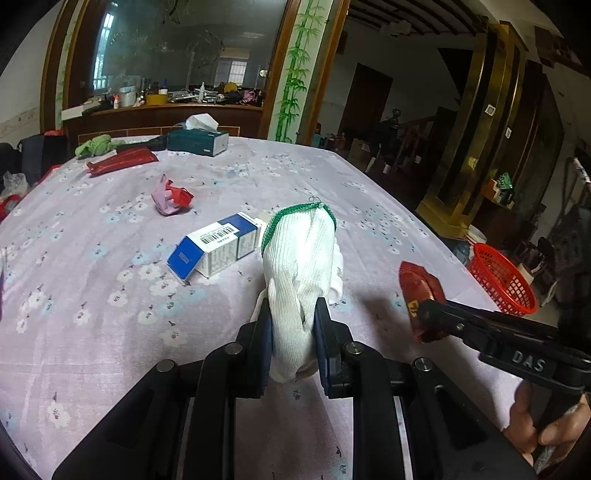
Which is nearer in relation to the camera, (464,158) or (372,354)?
(372,354)

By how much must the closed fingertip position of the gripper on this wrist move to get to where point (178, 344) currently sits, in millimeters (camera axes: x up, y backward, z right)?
(-41, -16, -89)

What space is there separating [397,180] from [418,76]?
3.314 m

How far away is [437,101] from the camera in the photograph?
3371mm

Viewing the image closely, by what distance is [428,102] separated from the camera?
11.727 ft

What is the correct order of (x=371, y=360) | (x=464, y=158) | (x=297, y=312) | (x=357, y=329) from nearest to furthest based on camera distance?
(x=371, y=360) < (x=297, y=312) < (x=357, y=329) < (x=464, y=158)

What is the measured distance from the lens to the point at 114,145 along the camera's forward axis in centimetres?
43.5

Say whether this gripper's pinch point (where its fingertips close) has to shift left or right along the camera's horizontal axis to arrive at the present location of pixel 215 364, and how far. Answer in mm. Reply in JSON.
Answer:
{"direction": "left", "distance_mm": 27}

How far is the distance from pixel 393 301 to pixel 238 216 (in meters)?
0.196

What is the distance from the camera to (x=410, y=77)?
11.884 ft

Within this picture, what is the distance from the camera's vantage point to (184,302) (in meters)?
0.179

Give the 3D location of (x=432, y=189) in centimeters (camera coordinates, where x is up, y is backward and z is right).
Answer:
(55.1, -189.4, 135.8)

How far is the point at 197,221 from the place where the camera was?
27.5 centimetres

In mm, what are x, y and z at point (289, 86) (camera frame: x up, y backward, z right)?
(883, -1041, -25)

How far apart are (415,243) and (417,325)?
25.0 centimetres

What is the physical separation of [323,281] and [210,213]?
0.734ft

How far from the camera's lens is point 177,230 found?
9.97 inches

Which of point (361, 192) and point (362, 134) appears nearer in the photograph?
point (361, 192)

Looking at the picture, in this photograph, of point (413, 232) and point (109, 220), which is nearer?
point (109, 220)

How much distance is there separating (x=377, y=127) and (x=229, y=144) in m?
2.922

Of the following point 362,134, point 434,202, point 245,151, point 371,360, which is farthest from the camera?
point 362,134

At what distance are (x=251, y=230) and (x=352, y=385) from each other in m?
0.188

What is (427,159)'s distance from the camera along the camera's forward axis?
277.4 cm

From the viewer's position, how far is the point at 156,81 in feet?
2.575

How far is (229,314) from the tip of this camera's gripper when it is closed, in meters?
0.078

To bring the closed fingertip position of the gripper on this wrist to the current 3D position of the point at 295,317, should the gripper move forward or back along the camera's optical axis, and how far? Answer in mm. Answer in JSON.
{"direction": "back", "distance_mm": 29}

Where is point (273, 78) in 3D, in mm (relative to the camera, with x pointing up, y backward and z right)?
(821, -891, -103)
